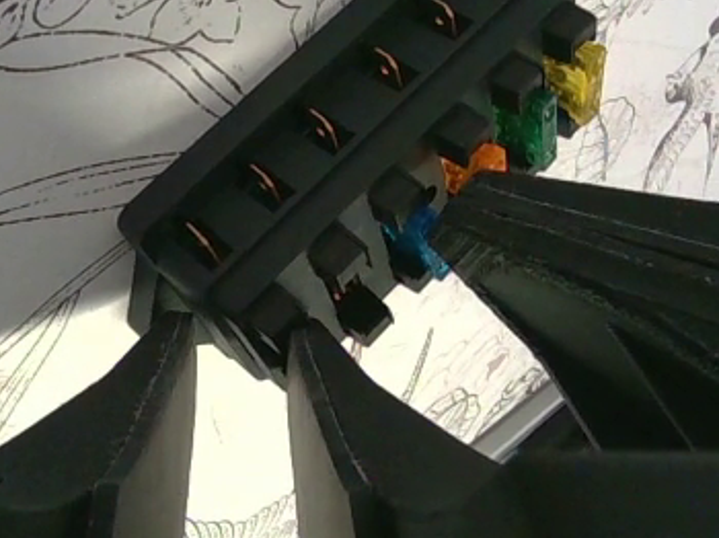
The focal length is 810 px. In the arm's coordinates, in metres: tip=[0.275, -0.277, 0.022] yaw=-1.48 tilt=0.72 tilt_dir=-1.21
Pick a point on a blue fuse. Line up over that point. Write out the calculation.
Blue fuse: at (413, 241)
Spot straight below the gripper: (213, 329)
Error right in the image ≈ 0.034 m
Error up in the image ≈ 0.013 m
Image right, in the arm's axes = (cos(yaw), sin(yaw)) = (cos(-1.48), sin(-1.48)) = (0.091, -0.996)
Image up, in the arm's axes = (-sin(yaw), cos(yaw)) = (0.996, 0.091)
Move = error right × image right + error up × image up = 0.034 × (0.091, -0.996) + 0.013 × (0.996, 0.091) = (0.016, -0.033) m
New position = tip + move = (0.275, -0.277) + (0.016, -0.033) = (0.291, -0.310) m
Distance to move = √(0.016² + (-0.033)²) = 0.037 m
Lined up already (within 0.02 m)? 0.037 ≥ 0.02, so no
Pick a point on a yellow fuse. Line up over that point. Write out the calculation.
Yellow fuse: at (578, 81)
Spot straight below the gripper: (213, 329)
Error right in the image ≈ 0.078 m
Error up in the image ≈ 0.031 m
Image right, in the arm's axes = (cos(yaw), sin(yaw)) = (cos(-1.48), sin(-1.48)) = (0.091, -0.996)
Image up, in the arm's axes = (-sin(yaw), cos(yaw)) = (0.996, 0.091)
Move = error right × image right + error up × image up = 0.078 × (0.091, -0.996) + 0.031 × (0.996, 0.091) = (0.038, -0.075) m
New position = tip + move = (0.275, -0.277) + (0.038, -0.075) = (0.313, -0.352) m
Distance to move = √(0.038² + (-0.075)²) = 0.084 m
Lined up already (within 0.02 m)? 0.084 ≥ 0.02, so no
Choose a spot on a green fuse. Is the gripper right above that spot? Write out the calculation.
Green fuse: at (526, 132)
Spot straight below the gripper: (213, 329)
Error right in the image ≈ 0.066 m
Error up in the image ≈ 0.023 m
Image right, in the arm's axes = (cos(yaw), sin(yaw)) = (cos(-1.48), sin(-1.48)) = (0.091, -0.996)
Image up, in the arm's axes = (-sin(yaw), cos(yaw)) = (0.996, 0.091)
Move = error right × image right + error up × image up = 0.066 × (0.091, -0.996) + 0.023 × (0.996, 0.091) = (0.029, -0.064) m
New position = tip + move = (0.275, -0.277) + (0.029, -0.064) = (0.304, -0.341) m
Distance to move = √(0.029² + (-0.064)²) = 0.070 m
Lined up (within 0.02 m)? 0.070 ≥ 0.02, so no
